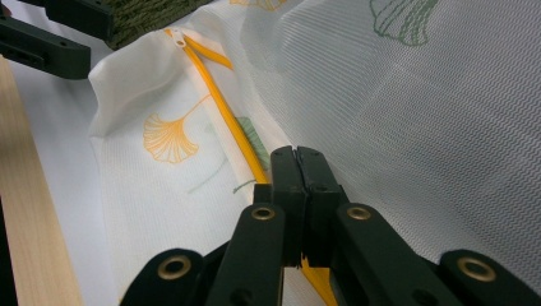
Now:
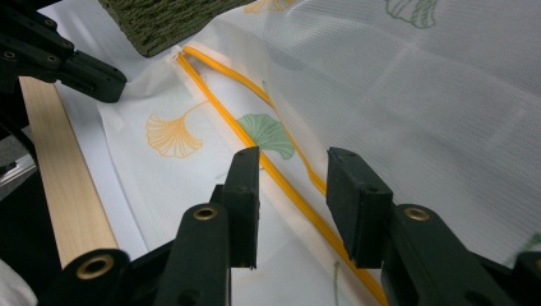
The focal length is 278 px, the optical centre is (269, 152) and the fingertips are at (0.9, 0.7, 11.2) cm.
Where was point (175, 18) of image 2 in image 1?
[146, 7]
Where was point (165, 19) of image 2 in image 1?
[134, 8]
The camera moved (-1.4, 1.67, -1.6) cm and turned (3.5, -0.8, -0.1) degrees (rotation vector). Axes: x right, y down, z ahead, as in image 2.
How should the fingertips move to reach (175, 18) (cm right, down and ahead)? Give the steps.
In image 1: (146, 7)
Lens distortion: small
Without the rotation = (146, 7) rotated by (-3.5, 0.8, 0.1) degrees = (154, 29)
Shift in x = 154 - 175 = -21 px
Pixels from centre = 154 - 269 = -115 px
Depth = (focal length × move right - pixels from centre × move ahead) / shift = (278 × (-1.4) - (-115) × (-1.6)) / (-21) = (-389.2 - 184) / (-21) = -573.2 / (-21) = 27.3 cm
Right of the camera ≈ -9.3 cm
Down from the camera ≈ -13.3 cm
From the fingertips = (right, down, depth) - fingertips = (-9.3, -13.3, 27.3) - (0.9, 0.7, 11.2) = (-10.2, -14.0, 16.1) cm
If I closed now, would that point be between the fingertips? no
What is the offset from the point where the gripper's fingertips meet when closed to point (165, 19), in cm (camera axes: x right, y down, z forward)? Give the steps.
In image 1: (134, 8)
Lens distortion: small
Without the rotation = (134, 8) rotated by (-3.5, 0.8, 0.1) degrees = (143, 30)
Shift in x = 143 - 165 = -22 px
Pixels from centre = 143 - 269 = -126 px
Depth = (focal length × move right - pixels from centre × move ahead) / shift = (278 × (-1.4) - (-126) × (-1.6)) / (-22) = (-389.2 - 201.6) / (-22) = -590.8 / (-22) = 26.9 cm
Right of the camera ≈ -10.2 cm
Down from the camera ≈ -13.0 cm
From the fingertips = (right, down, depth) - fingertips = (-10.2, -13.0, 26.9) - (0.9, 0.7, 11.2) = (-11.1, -13.7, 15.7) cm
If I closed now, would that point be between the fingertips? no
